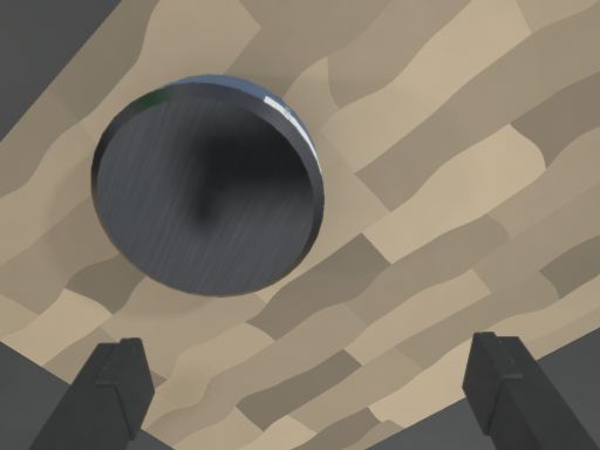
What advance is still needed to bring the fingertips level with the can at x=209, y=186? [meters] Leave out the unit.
0.048
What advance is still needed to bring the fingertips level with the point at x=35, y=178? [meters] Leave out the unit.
0.081
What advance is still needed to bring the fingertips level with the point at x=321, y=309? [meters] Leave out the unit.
0.085
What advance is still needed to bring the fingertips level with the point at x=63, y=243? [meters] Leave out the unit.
0.082
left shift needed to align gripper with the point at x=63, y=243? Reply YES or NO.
YES
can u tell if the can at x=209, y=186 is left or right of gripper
left
